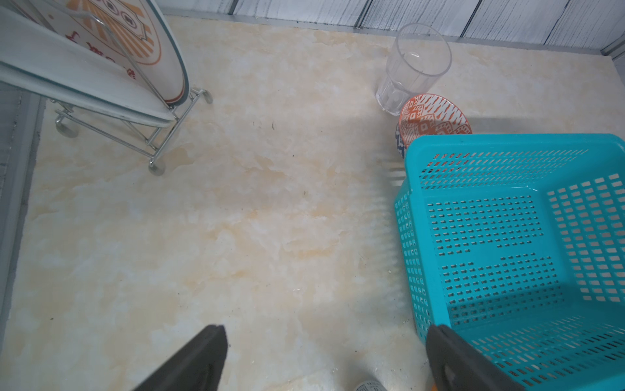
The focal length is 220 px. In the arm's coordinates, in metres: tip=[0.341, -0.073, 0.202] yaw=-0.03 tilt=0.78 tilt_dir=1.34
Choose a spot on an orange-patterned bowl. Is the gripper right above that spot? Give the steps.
Orange-patterned bowl: at (432, 114)
Where the gripper would land: (290, 293)
Gap right in the picture: about 0.202 m
Gap up in the picture: about 0.236 m
Picture right, in the arm's axes = (cos(yaw), sin(yaw)) = (cos(-0.03), sin(-0.03)) = (1.000, -0.030)
Picture up, in the arm's axes = (-sin(yaw), cos(yaw)) = (0.030, 1.000)
Move = gap right * picture right + gap up * picture up = 0.202 * (1.000, -0.030) + 0.236 * (0.030, 1.000) = (0.209, 0.230) m
Goal = tip + move = (0.341, -0.073) + (0.209, 0.230) = (0.550, 0.157) m
Distance to move = sqrt(0.209^2 + 0.230^2) = 0.311 m
Lined up (within 0.02 m)? 0.311 >= 0.02, so no
